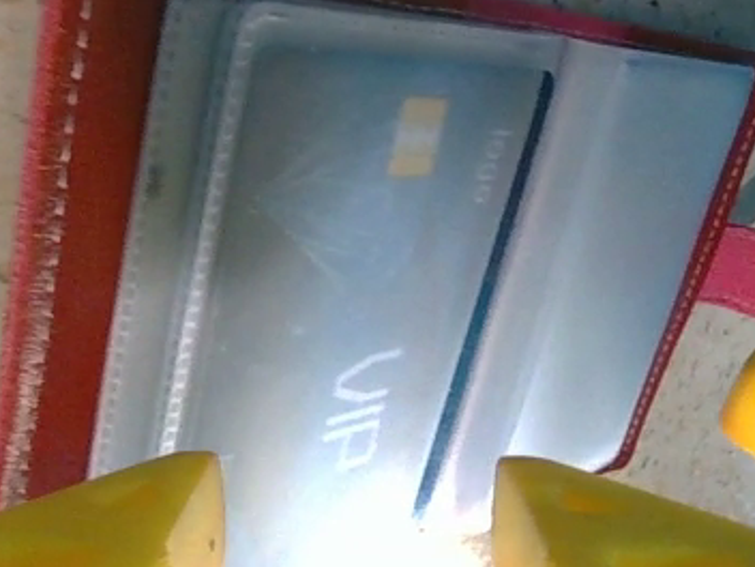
Whether the card holder at (x=73, y=129) is to the gripper's right. no
Across and up/down, how far is the blue credit card at (x=346, y=237) from where the TCP is pointing, in inches? Translate 0.1 in left and 0.7 in up.
How far does the hand have to reach forward to get level with the card holder at (x=73, y=129), in inches? The card holder at (x=73, y=129): 0.4 in.
In image space from the wrist cam, does the gripper go up or down toward the card holder at (x=73, y=129)? Should be up.
what's the forward distance to the blue credit card at (x=346, y=237) from the fingertips along the tool axis
Give it in inches. That'd be 1.1 in.
